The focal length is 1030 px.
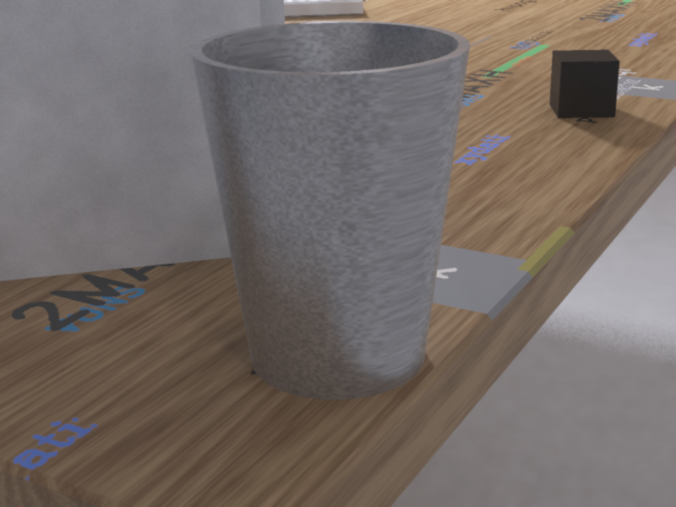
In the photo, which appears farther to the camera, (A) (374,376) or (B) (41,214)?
(B) (41,214)

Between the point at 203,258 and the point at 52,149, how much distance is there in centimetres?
6.9

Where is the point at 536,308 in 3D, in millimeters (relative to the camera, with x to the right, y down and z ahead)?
(75, 21, 387)

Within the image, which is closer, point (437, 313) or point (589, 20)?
point (437, 313)

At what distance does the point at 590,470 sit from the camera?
173.7 cm

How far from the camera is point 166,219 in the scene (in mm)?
384

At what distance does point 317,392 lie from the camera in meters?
0.29

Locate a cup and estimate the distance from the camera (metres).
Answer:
(334, 192), 0.262 metres

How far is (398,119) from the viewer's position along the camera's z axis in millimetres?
257

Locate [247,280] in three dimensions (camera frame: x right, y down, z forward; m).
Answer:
(-0.026, 0.007, 0.290)

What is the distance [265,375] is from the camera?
0.30 metres

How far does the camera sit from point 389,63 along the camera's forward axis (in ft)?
1.03

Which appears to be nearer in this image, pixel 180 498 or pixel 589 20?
pixel 180 498

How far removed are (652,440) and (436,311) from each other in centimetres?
159.1

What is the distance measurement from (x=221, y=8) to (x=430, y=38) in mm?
93

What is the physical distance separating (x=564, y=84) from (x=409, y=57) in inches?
11.04

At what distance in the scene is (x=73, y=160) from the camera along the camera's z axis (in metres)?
0.37

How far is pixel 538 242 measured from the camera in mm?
403
